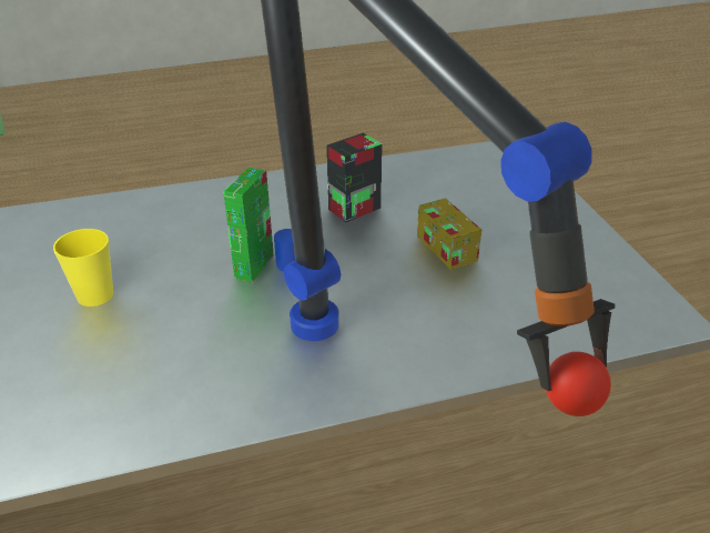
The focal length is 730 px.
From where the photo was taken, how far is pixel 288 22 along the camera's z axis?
961 millimetres

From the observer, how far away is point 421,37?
78.0 cm

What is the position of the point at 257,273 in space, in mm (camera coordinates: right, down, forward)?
(-182, 14, 1376)

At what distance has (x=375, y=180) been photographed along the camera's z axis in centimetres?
151.5

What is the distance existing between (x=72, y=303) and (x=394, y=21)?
2.703 feet

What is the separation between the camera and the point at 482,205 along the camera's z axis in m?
1.57

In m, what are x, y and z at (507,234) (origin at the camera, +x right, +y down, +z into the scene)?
(0.313, -0.065, 1.486)

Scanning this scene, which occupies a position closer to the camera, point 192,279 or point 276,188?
point 192,279

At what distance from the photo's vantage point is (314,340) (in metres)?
1.23

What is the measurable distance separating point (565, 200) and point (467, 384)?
1.605 feet

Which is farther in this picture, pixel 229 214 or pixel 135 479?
pixel 229 214

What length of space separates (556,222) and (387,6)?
0.985 ft

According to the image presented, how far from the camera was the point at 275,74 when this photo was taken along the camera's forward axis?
99.9 centimetres

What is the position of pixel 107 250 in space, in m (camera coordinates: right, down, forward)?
(-0.425, -0.028, 1.268)

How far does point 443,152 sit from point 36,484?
115.6 centimetres

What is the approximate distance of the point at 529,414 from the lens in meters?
2.07

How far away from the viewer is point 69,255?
1.30 meters

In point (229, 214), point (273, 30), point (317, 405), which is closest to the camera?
point (273, 30)

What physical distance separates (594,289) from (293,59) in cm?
71.2

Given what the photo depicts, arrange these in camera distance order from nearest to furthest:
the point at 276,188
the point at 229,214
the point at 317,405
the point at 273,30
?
the point at 273,30, the point at 317,405, the point at 229,214, the point at 276,188

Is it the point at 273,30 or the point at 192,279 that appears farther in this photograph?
the point at 192,279

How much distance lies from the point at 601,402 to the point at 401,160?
1.05 meters

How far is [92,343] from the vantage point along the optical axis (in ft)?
4.04
